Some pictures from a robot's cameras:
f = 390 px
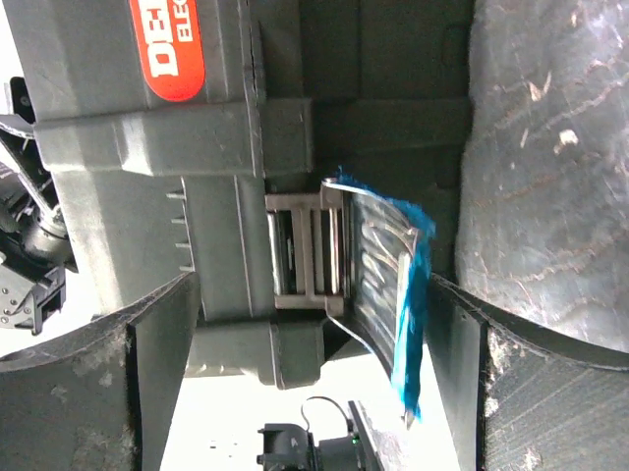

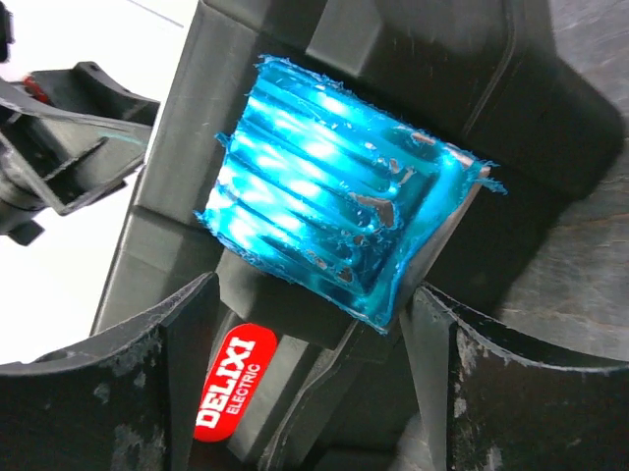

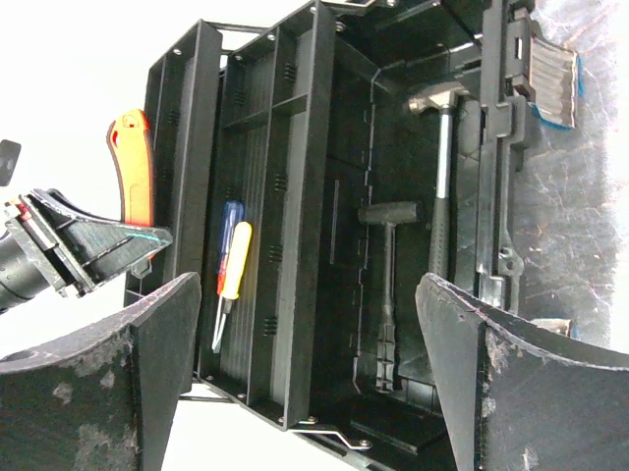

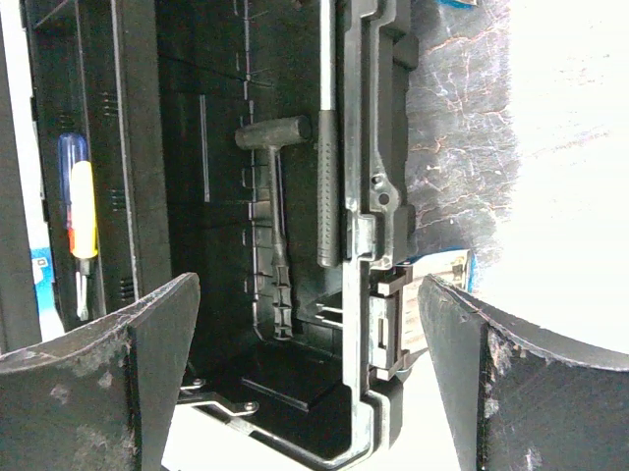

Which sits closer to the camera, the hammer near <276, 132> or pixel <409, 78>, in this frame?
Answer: pixel <409, 78>
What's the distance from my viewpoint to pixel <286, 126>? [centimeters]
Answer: approximately 32.4 cm
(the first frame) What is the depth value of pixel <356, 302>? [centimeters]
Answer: approximately 17.9 cm
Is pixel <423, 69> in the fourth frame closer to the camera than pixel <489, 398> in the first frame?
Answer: no
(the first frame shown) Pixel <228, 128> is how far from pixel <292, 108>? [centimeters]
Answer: approximately 3.0 cm
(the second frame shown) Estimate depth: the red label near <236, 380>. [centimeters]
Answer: approximately 19.0 cm
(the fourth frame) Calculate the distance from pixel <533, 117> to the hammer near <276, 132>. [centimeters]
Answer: approximately 19.3 cm
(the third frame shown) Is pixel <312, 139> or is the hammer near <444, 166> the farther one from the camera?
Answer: the hammer near <444, 166>
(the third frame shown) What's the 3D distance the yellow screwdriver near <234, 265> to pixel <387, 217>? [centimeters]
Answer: approximately 17.0 cm
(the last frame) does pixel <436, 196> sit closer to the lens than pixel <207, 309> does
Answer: yes
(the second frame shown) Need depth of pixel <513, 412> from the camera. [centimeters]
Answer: approximately 6.7 cm
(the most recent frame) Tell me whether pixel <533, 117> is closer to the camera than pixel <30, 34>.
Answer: yes
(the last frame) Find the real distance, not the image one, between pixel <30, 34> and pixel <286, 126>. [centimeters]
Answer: approximately 22.2 cm
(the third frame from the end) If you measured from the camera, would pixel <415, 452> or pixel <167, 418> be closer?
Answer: pixel <167, 418>
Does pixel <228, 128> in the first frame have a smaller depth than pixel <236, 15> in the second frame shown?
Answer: no
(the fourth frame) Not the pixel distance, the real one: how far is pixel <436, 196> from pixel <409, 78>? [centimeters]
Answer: approximately 9.0 cm
